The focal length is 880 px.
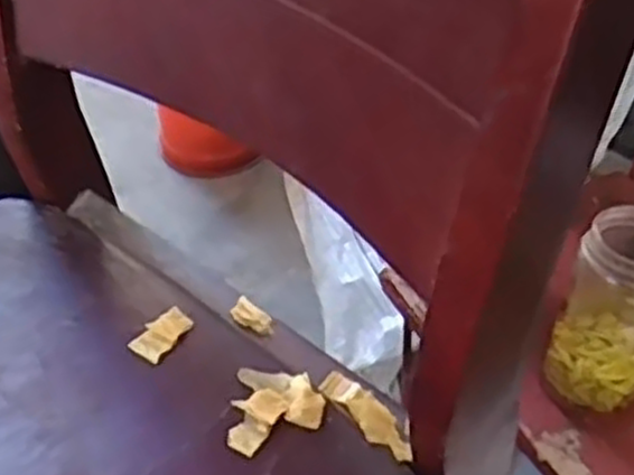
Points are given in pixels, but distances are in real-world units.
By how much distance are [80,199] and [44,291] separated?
10.3 cm

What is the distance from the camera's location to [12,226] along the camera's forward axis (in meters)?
0.553

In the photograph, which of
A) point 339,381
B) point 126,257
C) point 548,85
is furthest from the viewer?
point 126,257

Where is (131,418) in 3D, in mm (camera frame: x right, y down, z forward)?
(-94, 91, 446)

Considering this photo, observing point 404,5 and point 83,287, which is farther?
point 83,287

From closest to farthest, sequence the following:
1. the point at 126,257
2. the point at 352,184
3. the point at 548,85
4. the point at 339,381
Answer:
the point at 548,85 < the point at 352,184 < the point at 339,381 < the point at 126,257

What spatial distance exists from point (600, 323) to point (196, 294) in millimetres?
300

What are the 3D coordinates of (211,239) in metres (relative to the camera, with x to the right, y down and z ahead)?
(-0.142, 0.002, 1.180)

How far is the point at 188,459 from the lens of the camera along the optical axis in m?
0.427

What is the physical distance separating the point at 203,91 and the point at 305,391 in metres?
0.161

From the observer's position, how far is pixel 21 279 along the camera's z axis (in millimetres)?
521

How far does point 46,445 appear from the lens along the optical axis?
17.12 inches

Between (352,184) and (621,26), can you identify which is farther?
(352,184)

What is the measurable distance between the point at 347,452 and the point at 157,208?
85.9 centimetres

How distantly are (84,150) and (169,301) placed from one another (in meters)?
0.143

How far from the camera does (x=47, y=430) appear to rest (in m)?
0.441

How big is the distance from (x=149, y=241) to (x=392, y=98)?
0.261 meters

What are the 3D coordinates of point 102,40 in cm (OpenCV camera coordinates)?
(-11.6, -10.6, 47.0)

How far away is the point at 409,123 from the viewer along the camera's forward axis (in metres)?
0.345

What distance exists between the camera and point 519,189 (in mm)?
291

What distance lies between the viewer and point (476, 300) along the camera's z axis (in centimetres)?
32.0

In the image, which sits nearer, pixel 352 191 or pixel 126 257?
pixel 352 191

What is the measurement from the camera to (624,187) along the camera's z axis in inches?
32.34
